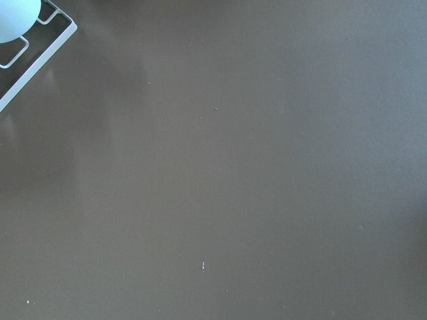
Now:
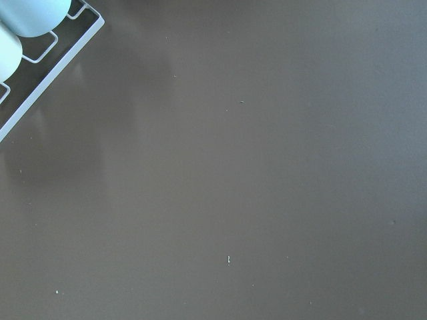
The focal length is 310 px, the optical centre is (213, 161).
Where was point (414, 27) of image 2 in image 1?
[382, 38]
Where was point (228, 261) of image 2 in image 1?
[203, 267]
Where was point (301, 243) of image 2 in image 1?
[274, 248]
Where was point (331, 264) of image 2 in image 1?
[303, 268]
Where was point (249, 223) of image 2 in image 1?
[223, 229]
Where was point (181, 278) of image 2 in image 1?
[155, 285]
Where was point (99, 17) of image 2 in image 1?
[72, 22]
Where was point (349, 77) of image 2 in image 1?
[320, 85]
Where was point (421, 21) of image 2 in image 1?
[388, 32]
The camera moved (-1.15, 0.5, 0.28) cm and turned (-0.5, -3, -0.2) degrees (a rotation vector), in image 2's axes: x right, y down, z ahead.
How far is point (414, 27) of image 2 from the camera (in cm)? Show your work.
Same point in image 1: (382, 38)
Lens distortion: small
Without the rotation = (382, 38) rotated by (0.5, 3, 0.2) degrees = (405, 32)
Shift in x = 405 - 414 = -9 px, too small to triangulate
Depth by eye ≈ 39.6 cm
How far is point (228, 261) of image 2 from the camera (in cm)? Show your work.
Same point in image 1: (203, 267)
Lens distortion: small
Without the rotation = (203, 267) rotated by (0.5, 3, 0.2) degrees = (219, 264)
Shift in x = 219 - 228 = -9 px, too small to triangulate
Depth by eye ≈ 37.1 cm
